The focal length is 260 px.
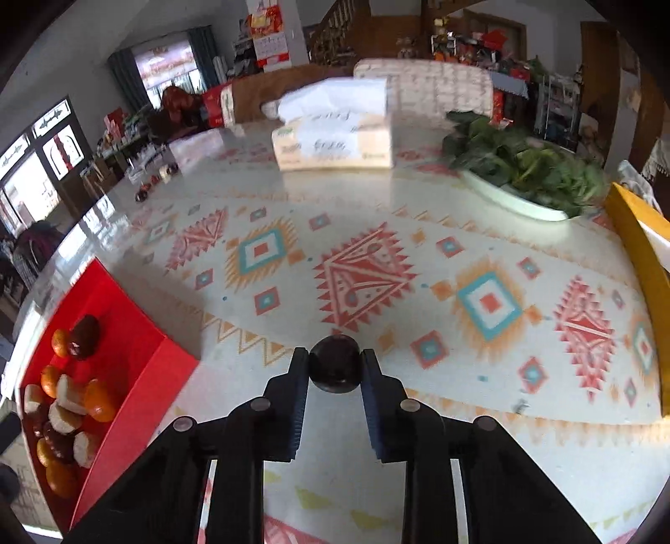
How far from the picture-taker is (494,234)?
0.185 m

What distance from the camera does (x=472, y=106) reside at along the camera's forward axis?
0.508 metres

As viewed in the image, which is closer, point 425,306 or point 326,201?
point 425,306

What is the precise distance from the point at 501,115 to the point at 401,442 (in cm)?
226.6

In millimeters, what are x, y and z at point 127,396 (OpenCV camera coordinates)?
(-117, 62, 104)

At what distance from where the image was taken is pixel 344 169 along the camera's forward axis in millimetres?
283

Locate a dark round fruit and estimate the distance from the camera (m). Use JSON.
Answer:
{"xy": [335, 370], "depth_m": 0.109}

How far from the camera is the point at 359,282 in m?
0.176

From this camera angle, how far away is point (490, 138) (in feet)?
0.655

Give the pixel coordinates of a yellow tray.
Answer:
(640, 250)

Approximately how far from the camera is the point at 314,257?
0.648 feet

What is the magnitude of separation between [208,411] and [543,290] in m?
0.247

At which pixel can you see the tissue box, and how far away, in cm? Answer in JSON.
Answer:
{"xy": [332, 144], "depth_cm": 25.5}

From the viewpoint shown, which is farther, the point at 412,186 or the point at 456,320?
the point at 412,186

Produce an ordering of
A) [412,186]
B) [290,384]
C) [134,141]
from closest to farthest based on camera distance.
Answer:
[290,384], [412,186], [134,141]

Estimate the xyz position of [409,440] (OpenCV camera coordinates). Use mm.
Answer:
(24, 46, 66)

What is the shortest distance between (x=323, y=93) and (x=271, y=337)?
0.894ft

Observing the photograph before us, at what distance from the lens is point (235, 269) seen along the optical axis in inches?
8.07

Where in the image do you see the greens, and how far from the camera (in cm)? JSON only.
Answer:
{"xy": [523, 167], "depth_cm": 17.7}

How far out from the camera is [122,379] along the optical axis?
0.149 meters

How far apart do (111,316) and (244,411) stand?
9.17 inches
